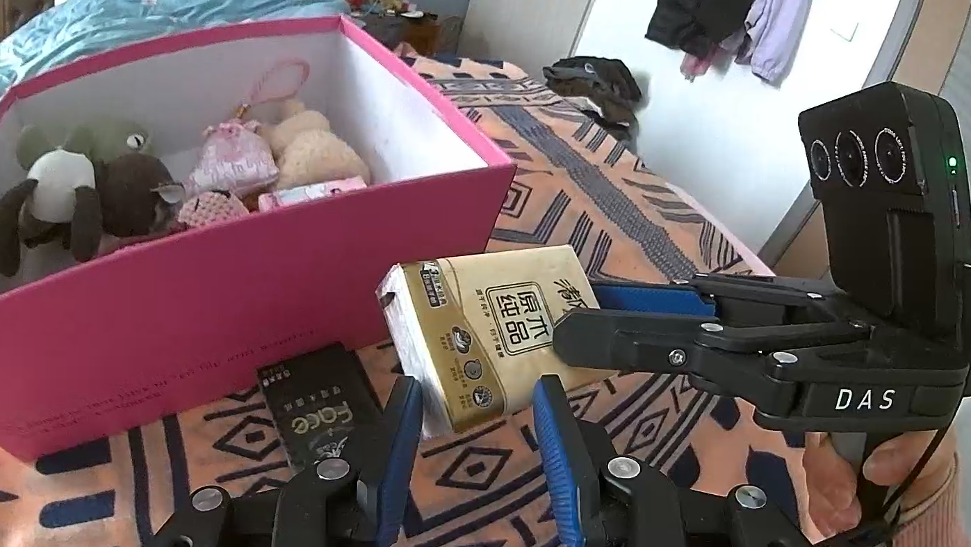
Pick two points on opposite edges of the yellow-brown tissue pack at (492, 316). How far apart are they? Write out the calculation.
True span ≈ 5.0 cm
Opposite edges: (471, 255), (524, 407)
Span in the image = √((524 − 471)² + (407 − 255)²) = 161 px
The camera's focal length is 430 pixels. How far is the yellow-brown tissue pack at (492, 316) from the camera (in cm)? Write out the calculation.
Distance from the camera = focal length × true span ÷ span in the image = 430 × 5.0 ÷ 161 = 13.4 cm
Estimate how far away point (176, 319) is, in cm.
12.8
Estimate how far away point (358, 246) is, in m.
0.163
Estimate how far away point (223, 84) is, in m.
0.267
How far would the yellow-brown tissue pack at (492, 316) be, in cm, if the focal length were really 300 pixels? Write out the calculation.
Distance from the camera = focal length × true span ÷ span in the image = 300 × 5.0 ÷ 161 = 9.3 cm
